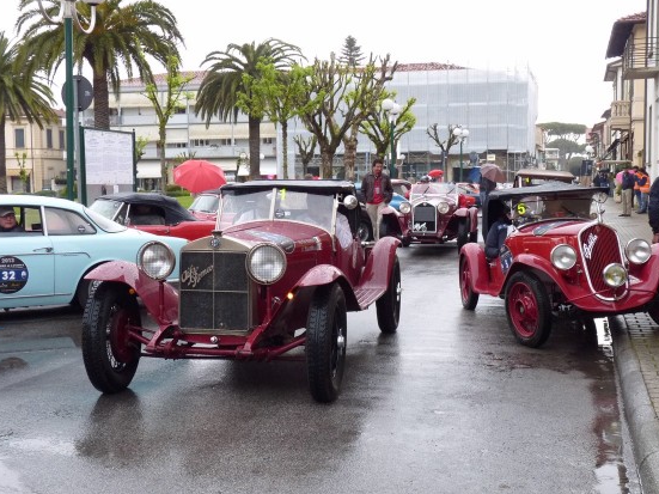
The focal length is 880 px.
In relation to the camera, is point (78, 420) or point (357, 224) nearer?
point (78, 420)

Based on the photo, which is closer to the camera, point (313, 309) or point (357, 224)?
point (313, 309)

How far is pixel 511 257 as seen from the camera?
31.1ft

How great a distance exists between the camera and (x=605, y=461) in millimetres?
5155

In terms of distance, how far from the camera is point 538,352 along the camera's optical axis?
27.5ft

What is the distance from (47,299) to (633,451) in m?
7.07

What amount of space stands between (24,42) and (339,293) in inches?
959

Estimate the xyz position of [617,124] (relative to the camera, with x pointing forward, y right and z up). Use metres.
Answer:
(55.18, 18.08, 7.65)

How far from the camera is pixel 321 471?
195 inches

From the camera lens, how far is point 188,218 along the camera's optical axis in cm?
1369

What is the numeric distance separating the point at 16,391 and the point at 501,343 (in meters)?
4.63

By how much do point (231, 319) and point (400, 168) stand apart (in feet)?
187

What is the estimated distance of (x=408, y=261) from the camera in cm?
1767

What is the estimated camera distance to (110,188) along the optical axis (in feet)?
69.1

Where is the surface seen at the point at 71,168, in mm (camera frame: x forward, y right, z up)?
(15795, -4635, 1416)

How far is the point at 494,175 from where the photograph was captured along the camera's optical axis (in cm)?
1766

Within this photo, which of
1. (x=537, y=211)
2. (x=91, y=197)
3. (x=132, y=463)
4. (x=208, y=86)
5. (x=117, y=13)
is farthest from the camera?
(x=208, y=86)

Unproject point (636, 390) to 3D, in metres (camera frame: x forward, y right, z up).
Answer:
(6.40, 2.24, -1.05)

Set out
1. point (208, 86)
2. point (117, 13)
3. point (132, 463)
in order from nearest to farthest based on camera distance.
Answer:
point (132, 463) → point (117, 13) → point (208, 86)

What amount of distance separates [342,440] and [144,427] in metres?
1.37

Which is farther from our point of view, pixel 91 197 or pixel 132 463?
pixel 91 197

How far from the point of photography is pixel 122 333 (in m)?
6.93

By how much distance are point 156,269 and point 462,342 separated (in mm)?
3563
